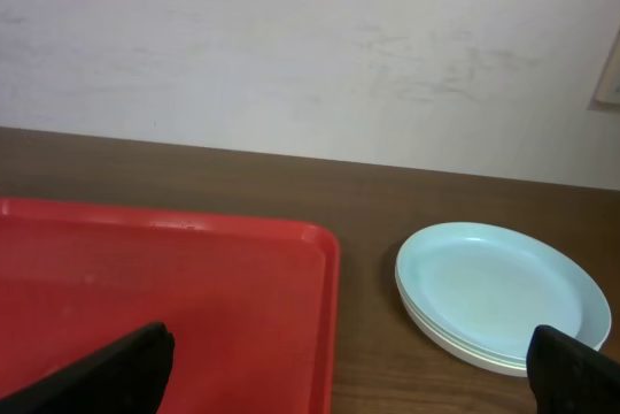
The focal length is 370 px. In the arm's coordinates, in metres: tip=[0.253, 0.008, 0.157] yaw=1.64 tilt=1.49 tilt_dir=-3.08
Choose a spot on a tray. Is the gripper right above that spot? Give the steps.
Tray: at (100, 269)
Spot straight below the gripper: below the picture
Error right in the picture ≈ -0.221 m
Error up in the picture ≈ 0.206 m
Picture right, in the arm's axes = (cos(yaw), sin(yaw)) = (cos(1.64), sin(1.64)) = (-0.069, 0.998)
Picture up, in the arm's axes = (-sin(yaw), cos(yaw)) = (-0.998, -0.069)
Move = error right * picture right + error up * picture up = -0.221 * (-0.069, 0.998) + 0.206 * (-0.998, -0.069) = (-0.190, -0.235) m
Goal = tip + move = (0.253, 0.008) + (-0.190, -0.235) = (0.063, -0.227) m
Length of the move = sqrt((-0.190)^2 + (-0.235)^2) = 0.302 m
Lined up (within 0.02 m)? 0.302 >= 0.02, so no
